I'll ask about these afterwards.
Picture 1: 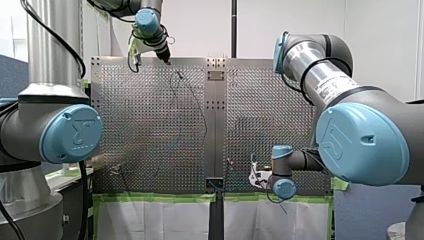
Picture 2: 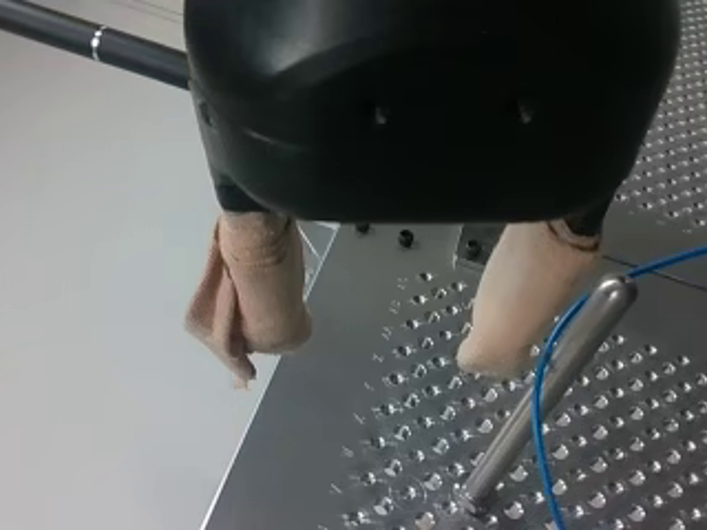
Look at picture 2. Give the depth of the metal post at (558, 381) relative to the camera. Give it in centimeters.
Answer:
about 23.3cm
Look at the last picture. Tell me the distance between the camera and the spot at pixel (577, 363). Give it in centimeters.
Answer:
about 22.4cm
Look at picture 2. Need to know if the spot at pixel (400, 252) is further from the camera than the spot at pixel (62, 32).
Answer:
no
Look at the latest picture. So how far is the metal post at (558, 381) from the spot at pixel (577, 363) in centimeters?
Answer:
about 1.3cm
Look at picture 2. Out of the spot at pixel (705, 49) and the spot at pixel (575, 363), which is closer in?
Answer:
the spot at pixel (575, 363)
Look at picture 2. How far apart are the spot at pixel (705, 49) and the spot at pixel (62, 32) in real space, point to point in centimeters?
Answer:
about 61.3cm
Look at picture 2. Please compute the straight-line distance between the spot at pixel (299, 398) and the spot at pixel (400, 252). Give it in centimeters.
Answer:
about 12.6cm
